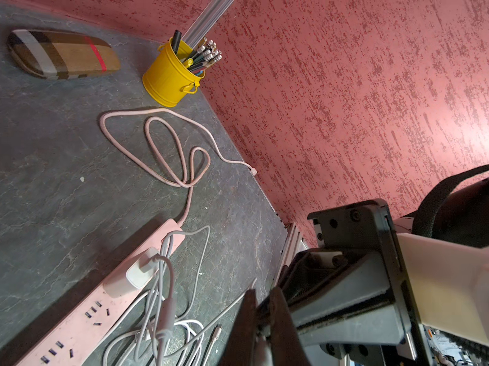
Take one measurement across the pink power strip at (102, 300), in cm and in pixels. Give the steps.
Physical size ≈ 4.5 cm
Endpoints: (92, 290), (119, 317)
Size in the image = √((119 − 92)² + (317 − 290)²) = 38 px
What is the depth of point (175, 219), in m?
0.41
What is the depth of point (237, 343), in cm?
6.5
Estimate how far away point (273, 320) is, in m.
0.07
